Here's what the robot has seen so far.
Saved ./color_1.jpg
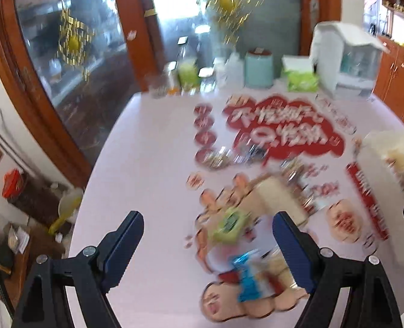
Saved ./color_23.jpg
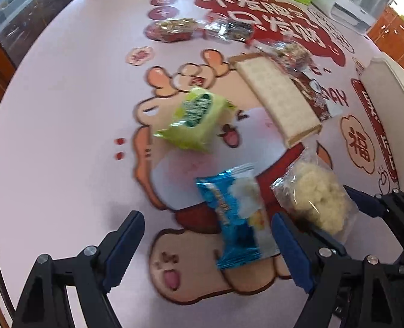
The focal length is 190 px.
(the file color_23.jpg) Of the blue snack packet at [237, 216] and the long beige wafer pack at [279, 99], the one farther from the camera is the long beige wafer pack.
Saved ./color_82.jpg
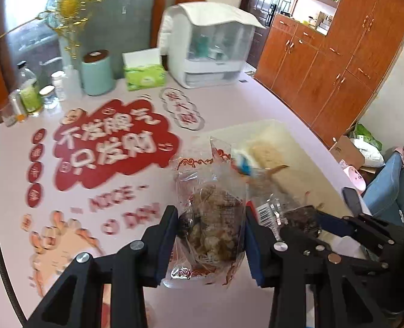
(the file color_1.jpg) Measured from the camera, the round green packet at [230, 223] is 11.4 inches away.
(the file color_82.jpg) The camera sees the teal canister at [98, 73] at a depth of 17.9 inches.
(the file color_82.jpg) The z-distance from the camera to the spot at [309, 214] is 6.2 inches.
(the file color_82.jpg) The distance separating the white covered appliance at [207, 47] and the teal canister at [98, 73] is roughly 13.8 inches.
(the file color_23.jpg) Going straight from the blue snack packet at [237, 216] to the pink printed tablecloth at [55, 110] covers 8.9 inches.
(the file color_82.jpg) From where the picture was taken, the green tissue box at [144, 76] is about 20.7 inches away.
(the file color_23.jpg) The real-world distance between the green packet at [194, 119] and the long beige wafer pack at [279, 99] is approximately 3.7 inches.
